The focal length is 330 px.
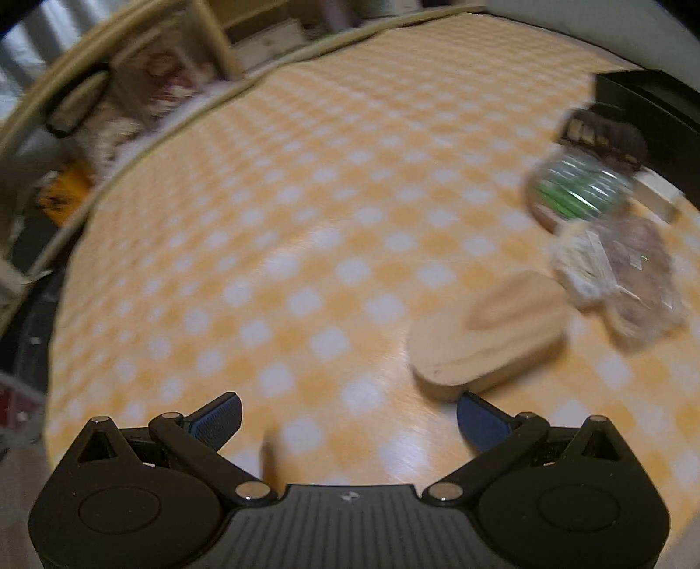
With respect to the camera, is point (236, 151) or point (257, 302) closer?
point (257, 302)

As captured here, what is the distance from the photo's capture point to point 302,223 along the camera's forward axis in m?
0.27

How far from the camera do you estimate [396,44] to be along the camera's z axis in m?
0.44

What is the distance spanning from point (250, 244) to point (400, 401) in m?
0.18

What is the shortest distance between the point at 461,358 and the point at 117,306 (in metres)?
0.33

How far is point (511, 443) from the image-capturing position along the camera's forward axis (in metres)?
0.08

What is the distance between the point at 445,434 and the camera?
0.15m

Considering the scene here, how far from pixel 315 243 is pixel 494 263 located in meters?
0.14

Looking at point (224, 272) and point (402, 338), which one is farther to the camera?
point (224, 272)

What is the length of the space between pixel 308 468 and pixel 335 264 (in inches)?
5.51

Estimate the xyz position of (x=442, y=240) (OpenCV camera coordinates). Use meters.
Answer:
(0.065, -0.055, 0.220)

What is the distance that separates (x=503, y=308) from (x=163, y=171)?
504 millimetres

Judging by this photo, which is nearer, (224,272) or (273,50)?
(224,272)

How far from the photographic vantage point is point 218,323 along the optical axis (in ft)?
0.77

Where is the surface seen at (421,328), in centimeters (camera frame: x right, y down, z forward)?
(3.8, 0.5, 16.9)

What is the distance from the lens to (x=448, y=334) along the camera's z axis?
16.1 centimetres

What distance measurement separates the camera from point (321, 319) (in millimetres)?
213

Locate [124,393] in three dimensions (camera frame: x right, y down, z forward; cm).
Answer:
(-18.9, 6.2, 22.1)

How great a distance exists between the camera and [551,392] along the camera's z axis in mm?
145

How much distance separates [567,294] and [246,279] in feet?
0.74

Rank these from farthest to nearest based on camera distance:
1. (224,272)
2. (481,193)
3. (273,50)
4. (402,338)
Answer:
1. (273,50)
2. (224,272)
3. (481,193)
4. (402,338)

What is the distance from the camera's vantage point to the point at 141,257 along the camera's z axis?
0.31m

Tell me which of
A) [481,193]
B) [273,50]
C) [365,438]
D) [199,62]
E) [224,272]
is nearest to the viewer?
[365,438]
